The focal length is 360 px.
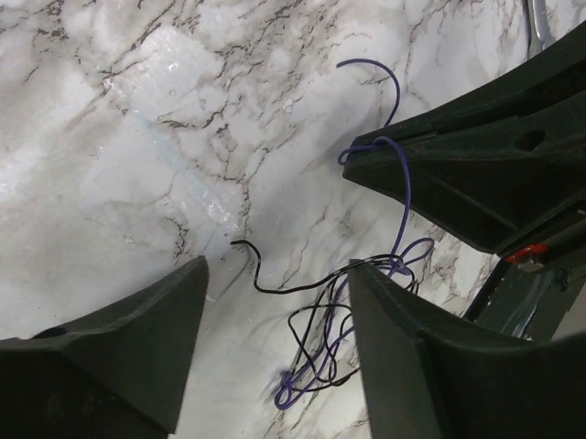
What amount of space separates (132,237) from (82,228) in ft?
0.061

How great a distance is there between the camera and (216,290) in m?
0.172

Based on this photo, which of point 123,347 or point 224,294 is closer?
point 123,347

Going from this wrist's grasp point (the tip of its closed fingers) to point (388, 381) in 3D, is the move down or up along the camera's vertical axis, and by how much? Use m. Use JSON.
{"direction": "down", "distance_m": 0.022}

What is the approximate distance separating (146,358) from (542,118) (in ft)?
0.464

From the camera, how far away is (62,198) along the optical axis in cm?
13.5

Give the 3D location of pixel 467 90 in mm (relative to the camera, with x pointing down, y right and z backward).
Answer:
(-95, 122, -252)

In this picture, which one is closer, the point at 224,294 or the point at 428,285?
the point at 224,294

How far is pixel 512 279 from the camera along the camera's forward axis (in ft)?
1.032

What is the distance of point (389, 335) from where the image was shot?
0.090 metres

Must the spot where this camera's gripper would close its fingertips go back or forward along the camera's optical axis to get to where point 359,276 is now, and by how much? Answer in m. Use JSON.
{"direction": "back", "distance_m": 0.019}

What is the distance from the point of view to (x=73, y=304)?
0.142m

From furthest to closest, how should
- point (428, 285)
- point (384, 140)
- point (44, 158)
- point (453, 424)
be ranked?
point (428, 285)
point (384, 140)
point (44, 158)
point (453, 424)

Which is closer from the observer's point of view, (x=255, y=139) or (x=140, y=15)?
(x=140, y=15)

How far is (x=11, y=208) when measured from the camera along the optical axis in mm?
128

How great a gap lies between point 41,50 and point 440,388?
0.161 m

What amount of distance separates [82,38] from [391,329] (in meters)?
0.147

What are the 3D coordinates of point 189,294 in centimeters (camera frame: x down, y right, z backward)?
(2.4, -3.5, -11.9)

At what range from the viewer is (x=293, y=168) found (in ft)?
0.612

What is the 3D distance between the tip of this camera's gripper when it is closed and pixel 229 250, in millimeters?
36

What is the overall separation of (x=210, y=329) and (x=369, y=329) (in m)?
0.090

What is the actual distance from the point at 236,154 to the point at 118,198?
5.5 centimetres

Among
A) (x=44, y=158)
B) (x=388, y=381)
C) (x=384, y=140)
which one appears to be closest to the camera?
(x=388, y=381)

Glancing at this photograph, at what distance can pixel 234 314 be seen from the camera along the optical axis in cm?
17.9

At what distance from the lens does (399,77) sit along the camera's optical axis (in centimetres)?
21.7

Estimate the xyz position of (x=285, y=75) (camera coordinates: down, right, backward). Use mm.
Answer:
(-74, -5, -178)

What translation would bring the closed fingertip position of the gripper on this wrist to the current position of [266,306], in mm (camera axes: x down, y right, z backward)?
(25, -9, -39)
